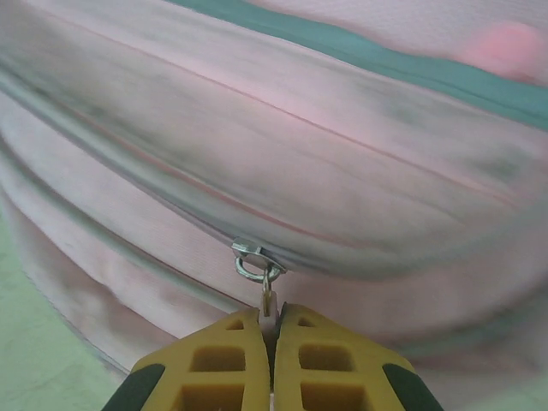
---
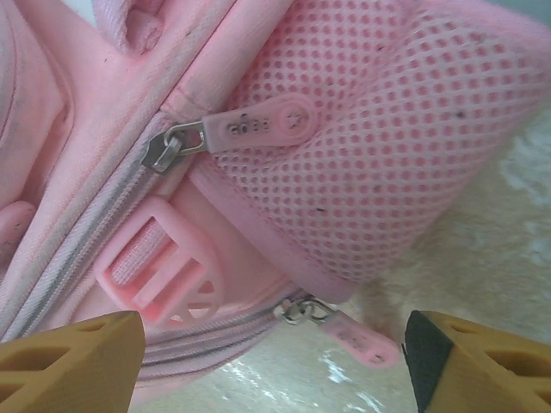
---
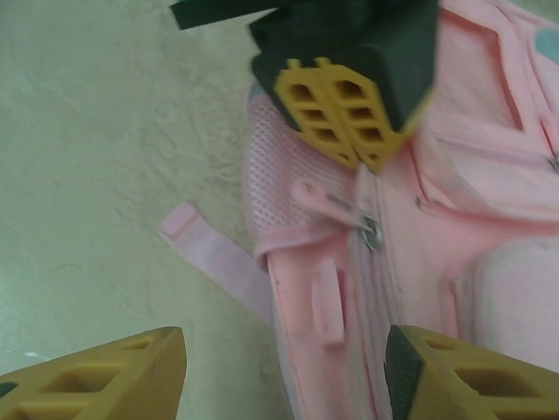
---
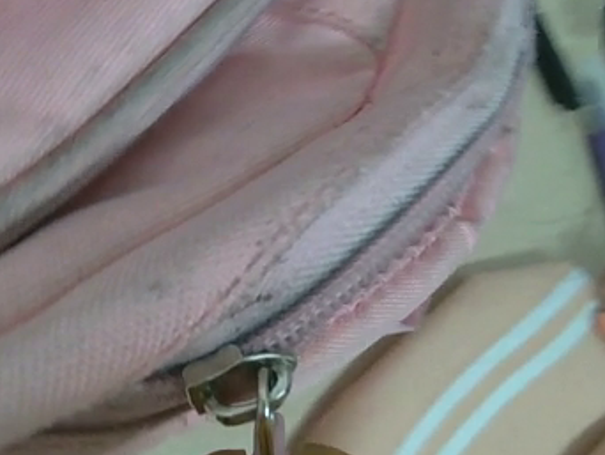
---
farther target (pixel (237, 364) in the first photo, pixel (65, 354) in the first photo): pixel (65, 354) in the first photo
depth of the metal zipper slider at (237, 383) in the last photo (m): 0.09
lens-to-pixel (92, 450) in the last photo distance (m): 0.11
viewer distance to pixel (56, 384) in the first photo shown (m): 0.24
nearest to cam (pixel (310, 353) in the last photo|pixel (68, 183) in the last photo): pixel (310, 353) in the last photo
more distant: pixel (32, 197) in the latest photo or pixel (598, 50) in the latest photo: pixel (598, 50) in the latest photo
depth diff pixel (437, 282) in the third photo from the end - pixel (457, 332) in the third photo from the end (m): 0.03
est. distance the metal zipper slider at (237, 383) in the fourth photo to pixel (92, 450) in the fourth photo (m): 0.04
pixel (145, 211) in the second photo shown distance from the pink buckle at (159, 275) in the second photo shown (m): 0.02
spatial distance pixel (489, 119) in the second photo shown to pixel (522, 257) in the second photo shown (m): 0.05
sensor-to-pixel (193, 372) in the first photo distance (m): 0.06
